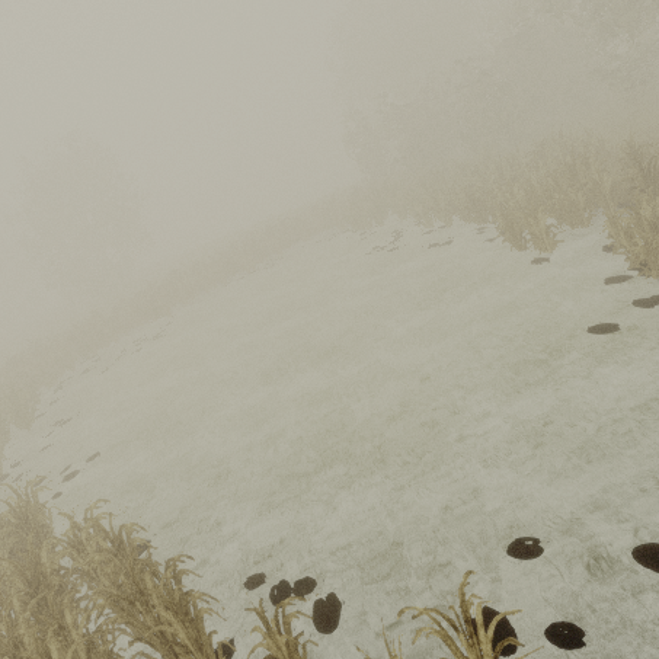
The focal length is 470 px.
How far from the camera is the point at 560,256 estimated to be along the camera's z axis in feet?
45.3

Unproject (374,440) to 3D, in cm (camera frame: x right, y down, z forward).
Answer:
(90, 226, 1010)

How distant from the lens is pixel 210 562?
861cm

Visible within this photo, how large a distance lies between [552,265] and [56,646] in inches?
540

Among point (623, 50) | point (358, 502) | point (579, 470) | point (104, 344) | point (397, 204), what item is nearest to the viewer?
point (579, 470)

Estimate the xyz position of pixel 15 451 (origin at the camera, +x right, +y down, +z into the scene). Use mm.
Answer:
(-12009, 4601, 17329)

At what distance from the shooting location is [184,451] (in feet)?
41.6

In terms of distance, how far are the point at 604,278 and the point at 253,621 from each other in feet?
35.1

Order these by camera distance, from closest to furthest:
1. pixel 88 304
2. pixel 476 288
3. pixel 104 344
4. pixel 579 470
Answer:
pixel 579 470
pixel 476 288
pixel 104 344
pixel 88 304

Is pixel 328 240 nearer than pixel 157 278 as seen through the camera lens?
Yes

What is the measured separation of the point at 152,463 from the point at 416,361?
25.1 ft

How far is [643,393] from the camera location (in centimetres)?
839

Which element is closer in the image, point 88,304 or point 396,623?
point 396,623

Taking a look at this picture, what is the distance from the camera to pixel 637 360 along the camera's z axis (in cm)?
914

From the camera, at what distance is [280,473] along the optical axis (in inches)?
404

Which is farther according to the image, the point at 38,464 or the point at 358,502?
the point at 38,464

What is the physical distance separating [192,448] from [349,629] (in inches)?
287

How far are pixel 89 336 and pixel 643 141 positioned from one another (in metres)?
27.2

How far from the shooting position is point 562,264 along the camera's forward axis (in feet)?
44.1

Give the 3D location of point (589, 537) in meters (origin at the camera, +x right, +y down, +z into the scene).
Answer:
(3.33, 2.64, 6.56)

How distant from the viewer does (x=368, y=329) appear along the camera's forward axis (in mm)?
15074
